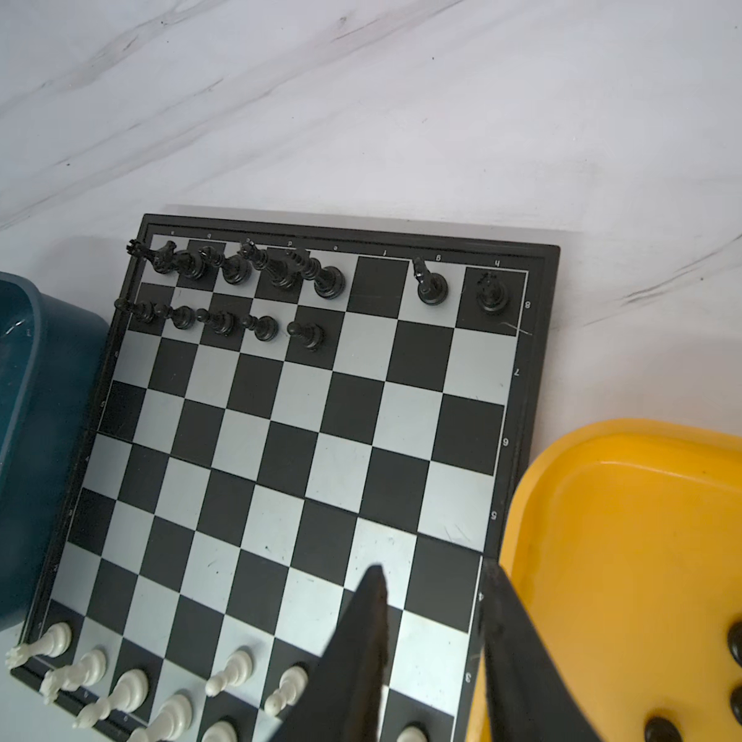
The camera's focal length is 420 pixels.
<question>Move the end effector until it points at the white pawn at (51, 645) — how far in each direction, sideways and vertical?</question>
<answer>24.2 cm to the left; 19.2 cm down</answer>
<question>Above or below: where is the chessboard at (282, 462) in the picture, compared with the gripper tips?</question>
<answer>above</answer>
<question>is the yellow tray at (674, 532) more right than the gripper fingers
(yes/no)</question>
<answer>yes</answer>
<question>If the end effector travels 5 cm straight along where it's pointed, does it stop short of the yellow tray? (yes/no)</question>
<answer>yes</answer>
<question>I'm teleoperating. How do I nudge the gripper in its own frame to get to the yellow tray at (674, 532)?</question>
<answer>12.2 cm to the right; 7.9 cm down; 8.2 cm forward</answer>
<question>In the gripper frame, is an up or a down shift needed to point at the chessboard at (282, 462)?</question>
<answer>down</answer>
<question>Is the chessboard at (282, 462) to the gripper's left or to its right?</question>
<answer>left</answer>
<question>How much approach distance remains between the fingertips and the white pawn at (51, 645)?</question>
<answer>approx. 10.0 cm</answer>
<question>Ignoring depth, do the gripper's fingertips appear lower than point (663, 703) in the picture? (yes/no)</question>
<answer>no</answer>
